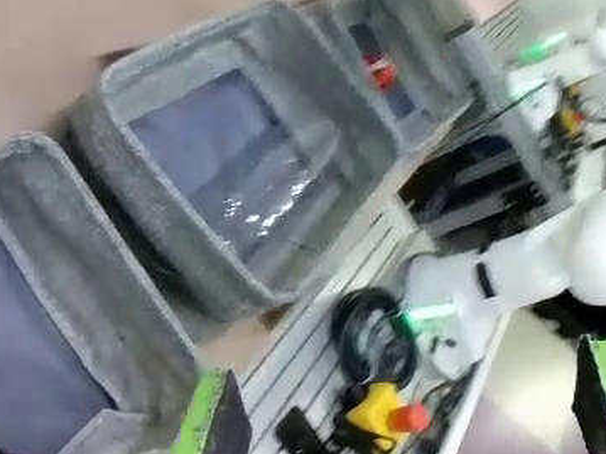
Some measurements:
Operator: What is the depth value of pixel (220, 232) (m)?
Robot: 0.556 m
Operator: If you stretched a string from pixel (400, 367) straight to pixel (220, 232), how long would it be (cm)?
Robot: 44.8 cm
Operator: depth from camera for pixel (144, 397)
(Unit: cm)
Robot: 43.6 cm
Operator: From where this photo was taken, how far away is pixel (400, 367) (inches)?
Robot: 35.0 in
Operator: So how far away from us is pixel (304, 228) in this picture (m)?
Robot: 0.608 m
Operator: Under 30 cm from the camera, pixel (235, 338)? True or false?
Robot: False
